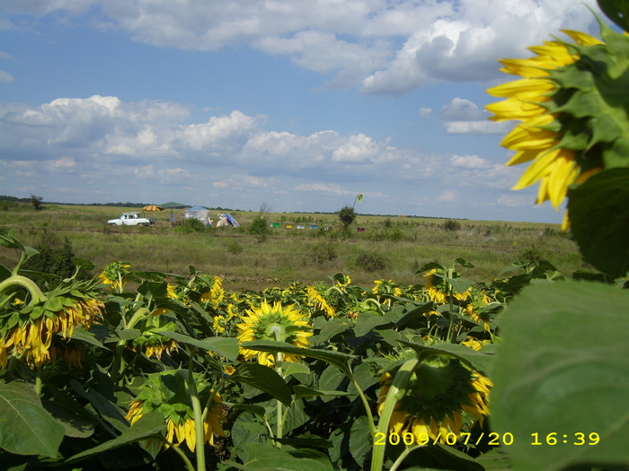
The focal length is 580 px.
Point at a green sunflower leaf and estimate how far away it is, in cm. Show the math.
Position in the image: (305, 352)
Opposite edges: (244, 342), (353, 360)
Size in the image = sqrt((353 - 244)**2 + (360 - 342)**2) = 110 px
Actual size ~ 25.1 cm
Distance = focal length * actual size / size in the image = 580 * 25.1 / 110 = 132.3 cm
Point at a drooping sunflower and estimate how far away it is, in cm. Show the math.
Position in the image: (438, 401)
Opposite edges: (378, 413), (491, 385)
Size in the image = sqrt((491 - 378)**2 + (413 - 385)**2) = 116 px
Actual size ~ 28.0 cm
Distance = focal length * actual size / size in the image = 580 * 28.0 / 116 = 140.0 cm
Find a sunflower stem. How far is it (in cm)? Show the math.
Position in the image: (279, 372)
Opposite edges: (278, 326), (280, 447)
Size in the image = sqrt((280 - 278)**2 + (447 - 326)**2) = 121 px
Actual size ~ 42.9 cm
Distance = focal length * actual size / size in the image = 580 * 42.9 / 121 = 205.6 cm
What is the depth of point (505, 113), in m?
0.972
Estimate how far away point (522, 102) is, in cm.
96.2
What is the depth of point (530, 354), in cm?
69.5
